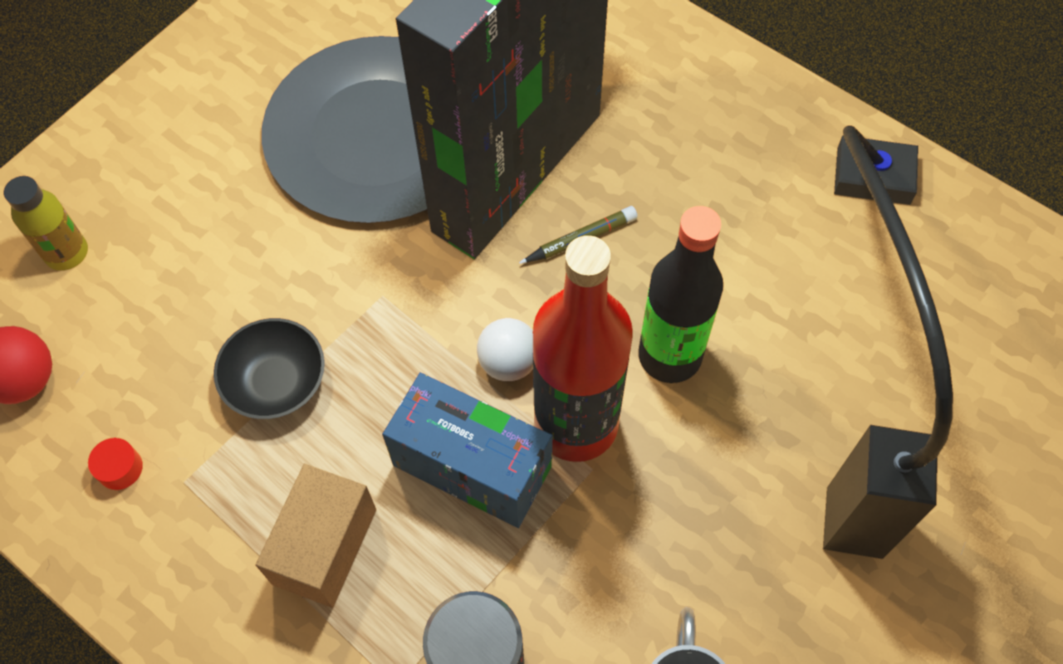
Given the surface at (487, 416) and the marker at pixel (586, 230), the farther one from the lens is the marker at pixel (586, 230).
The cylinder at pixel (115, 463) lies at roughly 1009 millimeters from the camera.
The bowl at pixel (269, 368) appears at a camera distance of 1068 millimeters.
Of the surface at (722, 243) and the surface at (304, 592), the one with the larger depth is the surface at (722, 243).
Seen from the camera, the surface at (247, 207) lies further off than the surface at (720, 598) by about 174 millimeters.
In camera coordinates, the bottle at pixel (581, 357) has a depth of 850 millimeters.
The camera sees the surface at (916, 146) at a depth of 1144 millimeters.
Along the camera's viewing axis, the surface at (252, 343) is 1068 millimeters out.
